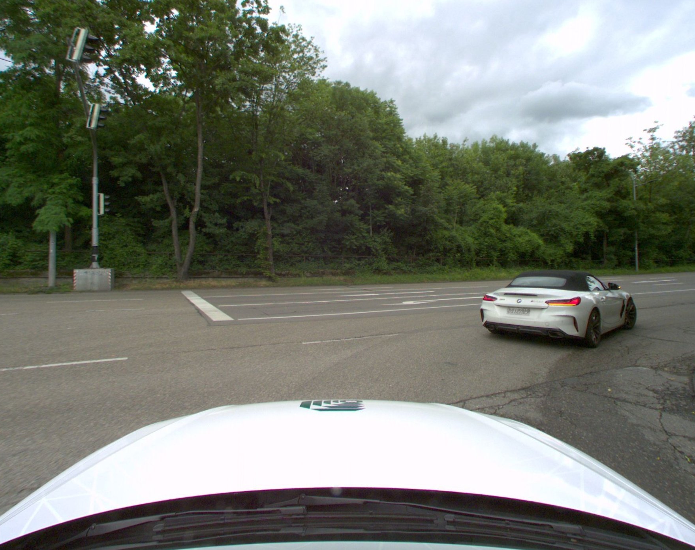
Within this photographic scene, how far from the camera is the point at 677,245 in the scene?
129ft

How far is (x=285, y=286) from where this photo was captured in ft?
65.4

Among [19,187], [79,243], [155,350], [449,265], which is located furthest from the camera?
[449,265]

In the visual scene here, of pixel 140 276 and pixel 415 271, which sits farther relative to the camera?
pixel 415 271

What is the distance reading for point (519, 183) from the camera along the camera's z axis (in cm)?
3526

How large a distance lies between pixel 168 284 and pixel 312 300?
28.0ft

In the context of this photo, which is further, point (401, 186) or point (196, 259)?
point (401, 186)

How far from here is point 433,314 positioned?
10.7 meters

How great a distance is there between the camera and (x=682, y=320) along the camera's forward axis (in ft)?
31.9

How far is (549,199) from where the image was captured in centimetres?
3241

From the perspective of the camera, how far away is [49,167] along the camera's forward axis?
16896mm

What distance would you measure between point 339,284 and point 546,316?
1529 centimetres

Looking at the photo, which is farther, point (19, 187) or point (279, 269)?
point (279, 269)

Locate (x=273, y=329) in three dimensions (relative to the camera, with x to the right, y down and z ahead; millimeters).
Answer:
(-1594, 1148, 8149)

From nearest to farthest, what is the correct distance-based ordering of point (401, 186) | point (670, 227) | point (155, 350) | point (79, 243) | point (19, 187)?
point (155, 350) < point (19, 187) < point (79, 243) < point (401, 186) < point (670, 227)

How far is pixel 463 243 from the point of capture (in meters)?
28.1

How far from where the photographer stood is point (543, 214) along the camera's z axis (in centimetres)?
3113

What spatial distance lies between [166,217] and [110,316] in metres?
12.7

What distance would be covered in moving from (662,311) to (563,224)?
21618 millimetres

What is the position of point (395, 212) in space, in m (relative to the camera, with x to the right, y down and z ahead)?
(3.05, -4.03, 24.99)

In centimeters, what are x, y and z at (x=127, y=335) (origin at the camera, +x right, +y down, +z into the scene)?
(-429, 116, 727)

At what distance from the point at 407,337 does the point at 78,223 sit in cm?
2068

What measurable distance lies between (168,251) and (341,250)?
9.92m
